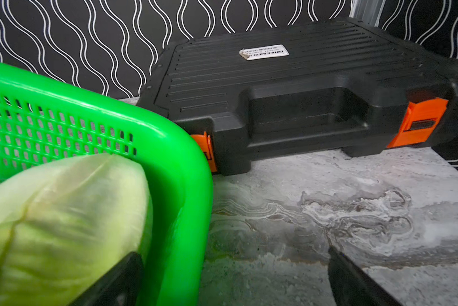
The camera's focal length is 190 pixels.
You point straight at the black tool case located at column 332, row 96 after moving 0.107 meters to the right and 0.047 meters up.
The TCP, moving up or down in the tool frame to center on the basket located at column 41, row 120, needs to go 0.043 meters up.
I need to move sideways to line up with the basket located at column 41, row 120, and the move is 0.157 meters to the left.
